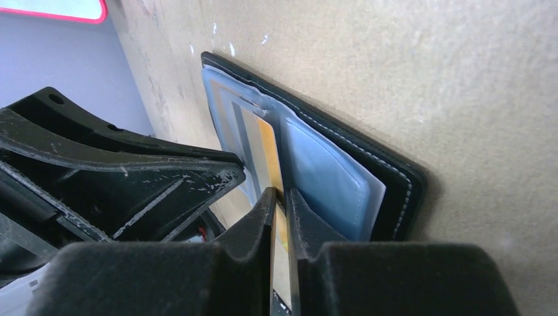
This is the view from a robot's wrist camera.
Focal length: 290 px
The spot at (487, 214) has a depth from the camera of 74 millimetres.
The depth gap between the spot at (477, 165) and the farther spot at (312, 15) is 27 millimetres.
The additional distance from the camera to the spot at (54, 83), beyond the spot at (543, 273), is 459 millimetres.
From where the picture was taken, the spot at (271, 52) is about 128 millimetres away.
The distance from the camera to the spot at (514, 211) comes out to 68 millimetres.
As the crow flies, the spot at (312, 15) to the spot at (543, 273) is 99 millimetres.
